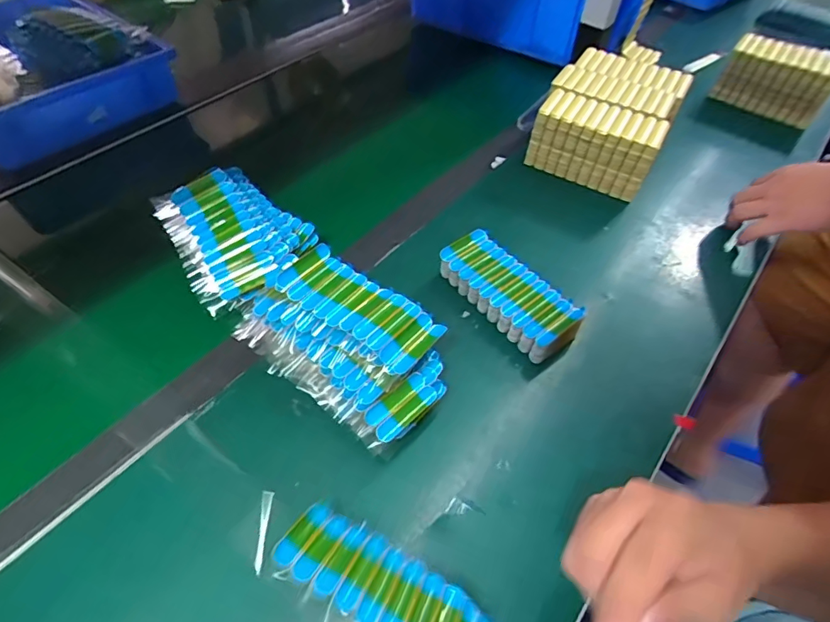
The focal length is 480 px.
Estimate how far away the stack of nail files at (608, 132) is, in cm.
68.3
